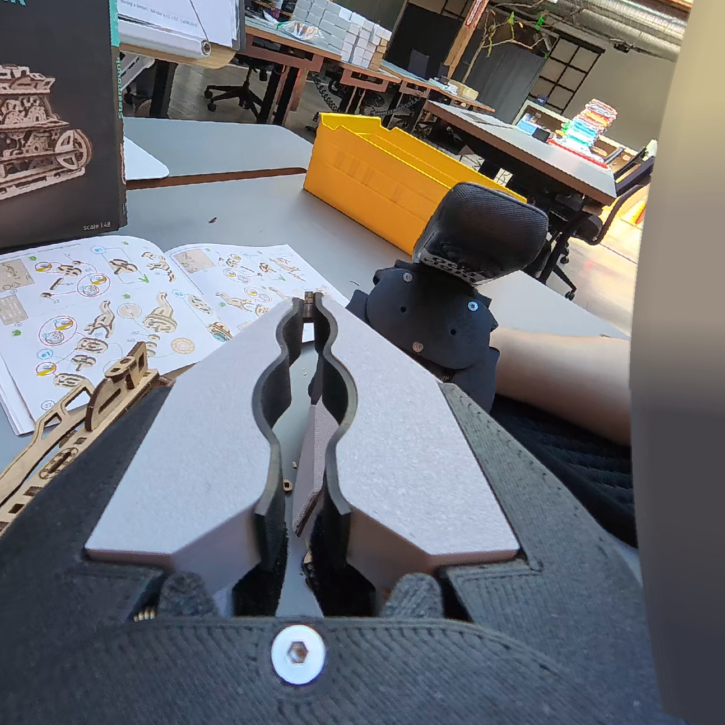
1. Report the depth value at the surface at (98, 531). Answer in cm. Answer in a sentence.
The camera is 6 cm from the surface at (98, 531).
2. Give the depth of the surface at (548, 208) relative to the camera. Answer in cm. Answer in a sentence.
I'd estimate 209 cm.
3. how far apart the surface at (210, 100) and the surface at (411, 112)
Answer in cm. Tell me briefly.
244 cm
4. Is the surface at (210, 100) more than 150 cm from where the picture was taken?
yes
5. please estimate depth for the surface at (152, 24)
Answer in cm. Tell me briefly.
Looks like 35 cm.
